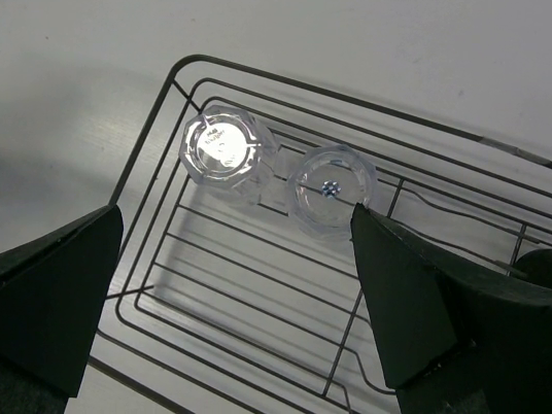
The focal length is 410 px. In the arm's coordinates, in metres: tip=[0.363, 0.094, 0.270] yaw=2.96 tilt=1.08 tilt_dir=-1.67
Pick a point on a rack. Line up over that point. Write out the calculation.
Rack: at (246, 308)
Spot straight below the gripper: (286, 234)
Error right in the picture ≈ -0.040 m
Error up in the picture ≈ -0.071 m
Picture right, in the arm's axes = (cos(yaw), sin(yaw)) = (cos(2.96), sin(2.96)) = (-0.984, 0.181)
Picture up, in the arm's axes = (-sin(yaw), cos(yaw)) = (-0.181, -0.984)
Move = error right × picture right + error up × picture up = -0.040 × (-0.984, 0.181) + (-0.071) × (-0.181, -0.984) = (0.052, 0.063) m
Goal = tip + move = (0.363, 0.094) + (0.052, 0.063) = (0.415, 0.157) m
Distance to move = √(0.052² + 0.063²) = 0.082 m
Lined up already (within 0.02 m)? 0.082 ≥ 0.02, so no
